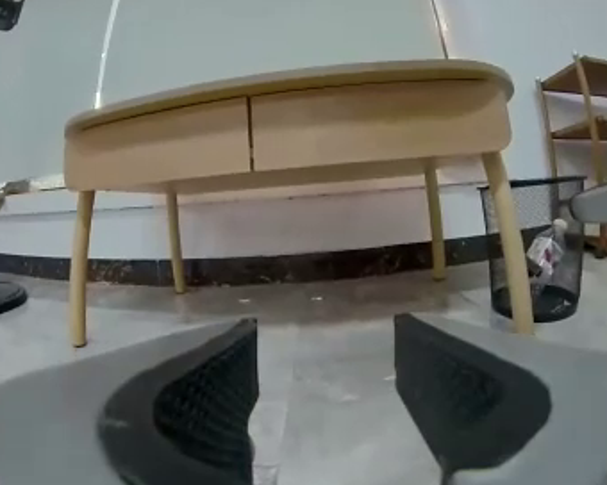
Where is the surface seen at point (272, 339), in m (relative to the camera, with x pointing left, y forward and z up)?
(0.063, 0.546, -0.198)

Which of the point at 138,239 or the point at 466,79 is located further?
the point at 138,239

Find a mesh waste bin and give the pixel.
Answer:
[543,255]

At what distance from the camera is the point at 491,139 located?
331mm

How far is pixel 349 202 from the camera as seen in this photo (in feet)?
2.929

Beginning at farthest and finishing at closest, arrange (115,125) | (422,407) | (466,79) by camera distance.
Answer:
(115,125) > (466,79) > (422,407)

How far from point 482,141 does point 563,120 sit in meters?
1.003

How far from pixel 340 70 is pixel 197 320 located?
638 millimetres

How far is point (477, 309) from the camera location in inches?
21.15

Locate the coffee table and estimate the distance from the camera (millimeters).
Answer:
[284, 82], 334 millimeters

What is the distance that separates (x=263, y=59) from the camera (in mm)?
1011

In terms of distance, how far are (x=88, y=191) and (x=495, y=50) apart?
1.448m

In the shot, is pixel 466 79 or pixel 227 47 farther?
pixel 227 47

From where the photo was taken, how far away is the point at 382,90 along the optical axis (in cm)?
33.7

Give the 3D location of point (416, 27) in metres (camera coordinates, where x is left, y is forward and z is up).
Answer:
(-0.539, 0.952, 1.006)

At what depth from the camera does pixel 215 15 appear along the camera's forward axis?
984 millimetres

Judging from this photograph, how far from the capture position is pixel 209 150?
384 mm

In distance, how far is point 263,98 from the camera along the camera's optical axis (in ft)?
1.181

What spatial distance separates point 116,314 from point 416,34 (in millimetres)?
1604
